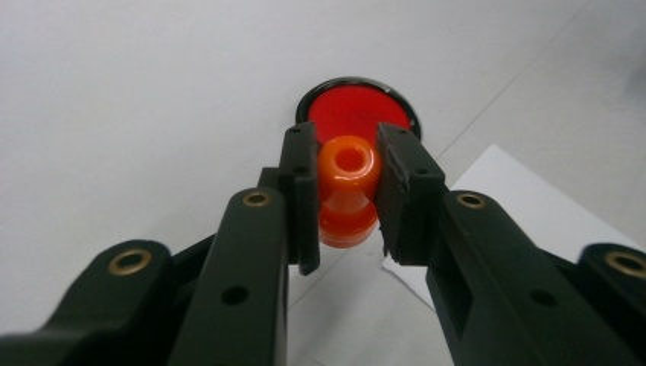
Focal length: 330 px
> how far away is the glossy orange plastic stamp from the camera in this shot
3.9 in
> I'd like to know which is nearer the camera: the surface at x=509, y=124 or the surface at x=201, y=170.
The surface at x=201, y=170
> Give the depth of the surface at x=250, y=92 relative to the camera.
7.7 in
